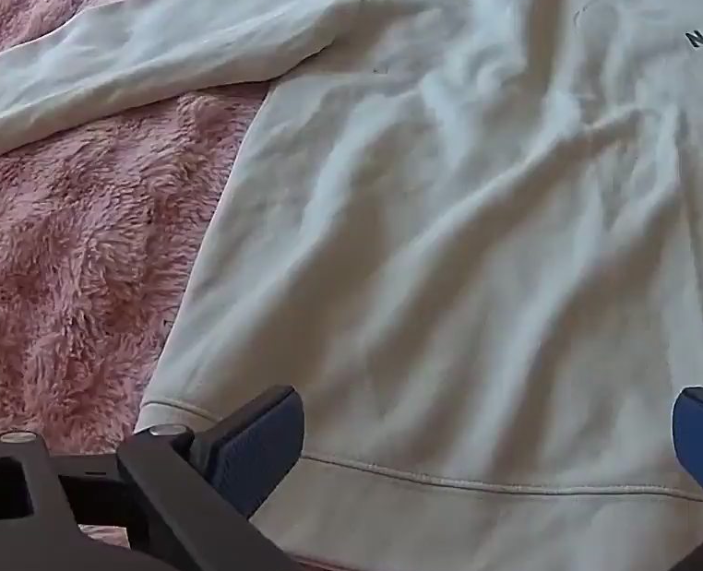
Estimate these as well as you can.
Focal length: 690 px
In this image, the depth of the surface at (x=539, y=160) is roughly 398 mm.
The distance from the camera to the fluffy pink bedspread @ (x=20, y=262) is 382 mm.
Comparing the surface at (x=674, y=29) with the surface at (x=229, y=285), the nearer to the camera is the surface at (x=229, y=285).
In terms of distance to the camera, between the surface at (x=65, y=31) and the surface at (x=191, y=221) the larger belongs to the surface at (x=65, y=31).
Along the camera's viewing axis, the surface at (x=460, y=543) is 287 mm out.
